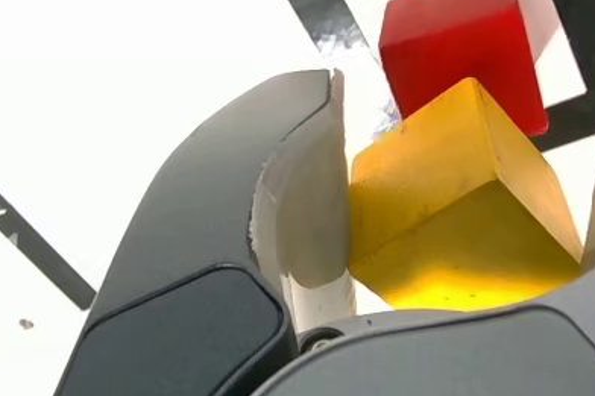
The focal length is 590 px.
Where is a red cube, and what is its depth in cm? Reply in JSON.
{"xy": [451, 32], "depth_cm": 16.2}
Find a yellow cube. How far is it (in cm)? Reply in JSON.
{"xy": [462, 219], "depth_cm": 11.0}
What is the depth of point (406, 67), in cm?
16.9
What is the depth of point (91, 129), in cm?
24.7
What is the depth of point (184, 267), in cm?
7.5
